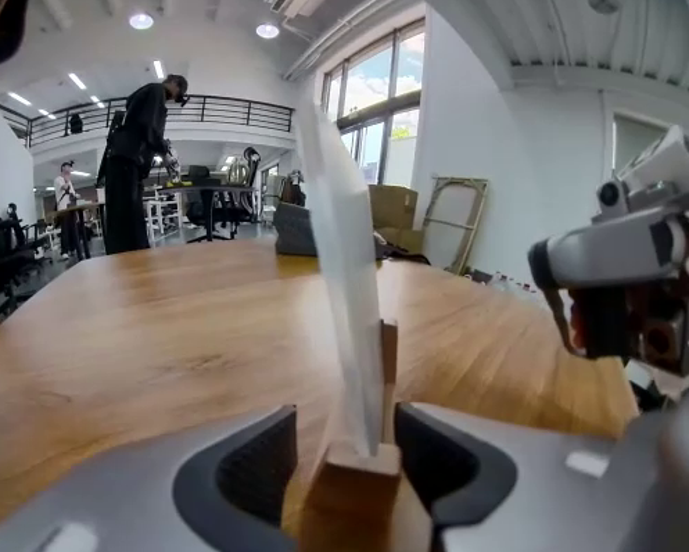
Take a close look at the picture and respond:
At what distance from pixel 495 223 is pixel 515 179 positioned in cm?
52.2

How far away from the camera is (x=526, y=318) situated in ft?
1.035

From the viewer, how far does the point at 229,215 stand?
83.53 inches

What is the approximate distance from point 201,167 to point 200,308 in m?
3.282

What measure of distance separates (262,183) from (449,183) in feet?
16.916

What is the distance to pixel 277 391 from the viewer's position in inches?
5.39

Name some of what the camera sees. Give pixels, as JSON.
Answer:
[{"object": "small wooden block", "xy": [359, 487]}, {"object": "upright white card", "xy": [343, 253]}]

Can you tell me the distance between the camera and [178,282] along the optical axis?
11.96 inches

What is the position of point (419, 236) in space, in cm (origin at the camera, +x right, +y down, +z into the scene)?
(90.7, -49.2, 247.8)

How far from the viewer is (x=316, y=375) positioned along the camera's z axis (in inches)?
6.26

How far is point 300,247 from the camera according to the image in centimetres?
54.0

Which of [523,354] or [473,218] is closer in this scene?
[523,354]

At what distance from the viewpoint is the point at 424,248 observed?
2.595 m

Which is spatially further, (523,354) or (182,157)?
(182,157)

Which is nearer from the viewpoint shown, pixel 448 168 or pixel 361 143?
pixel 448 168

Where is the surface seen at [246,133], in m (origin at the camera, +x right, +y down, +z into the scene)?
(-2.533, -3.809, 4.750)

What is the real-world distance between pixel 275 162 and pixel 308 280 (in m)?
6.642

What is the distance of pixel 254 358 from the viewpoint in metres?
0.167
